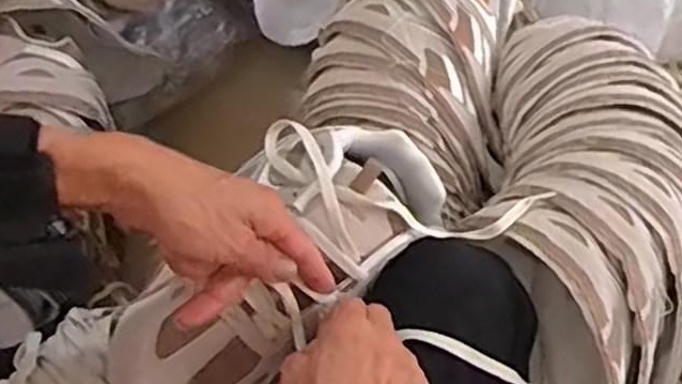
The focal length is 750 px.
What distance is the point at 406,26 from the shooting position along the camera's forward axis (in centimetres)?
64.4

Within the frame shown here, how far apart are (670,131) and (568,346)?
18.7 centimetres

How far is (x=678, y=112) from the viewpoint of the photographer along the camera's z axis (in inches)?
23.52

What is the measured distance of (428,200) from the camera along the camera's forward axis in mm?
525

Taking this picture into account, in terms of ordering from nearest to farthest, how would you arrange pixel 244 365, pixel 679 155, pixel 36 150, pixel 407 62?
pixel 36 150, pixel 244 365, pixel 679 155, pixel 407 62

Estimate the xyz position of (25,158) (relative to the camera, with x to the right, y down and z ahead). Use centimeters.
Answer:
(-15.0, -1.5, 36.4)

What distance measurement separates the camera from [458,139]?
627 mm

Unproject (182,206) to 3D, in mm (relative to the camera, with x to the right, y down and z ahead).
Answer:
(-82, 8, 393)

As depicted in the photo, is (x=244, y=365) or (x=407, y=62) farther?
(x=407, y=62)

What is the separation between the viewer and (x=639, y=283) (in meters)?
0.470

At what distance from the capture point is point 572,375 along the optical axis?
1.805 feet

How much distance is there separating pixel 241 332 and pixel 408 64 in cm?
28.4

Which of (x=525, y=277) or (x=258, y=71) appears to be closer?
(x=525, y=277)

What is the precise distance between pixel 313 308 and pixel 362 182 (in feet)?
0.283

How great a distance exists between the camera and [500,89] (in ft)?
2.224

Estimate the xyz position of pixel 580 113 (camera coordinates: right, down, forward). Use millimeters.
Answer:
(194, -63, 597)

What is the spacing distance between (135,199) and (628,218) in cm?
31.9

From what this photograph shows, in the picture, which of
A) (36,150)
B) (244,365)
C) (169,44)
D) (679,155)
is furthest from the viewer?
(169,44)

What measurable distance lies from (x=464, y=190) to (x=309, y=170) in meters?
0.183

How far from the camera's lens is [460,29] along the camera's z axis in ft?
2.115

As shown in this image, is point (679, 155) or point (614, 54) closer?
point (679, 155)

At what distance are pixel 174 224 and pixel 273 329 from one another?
0.100 metres

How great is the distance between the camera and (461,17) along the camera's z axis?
64.8cm
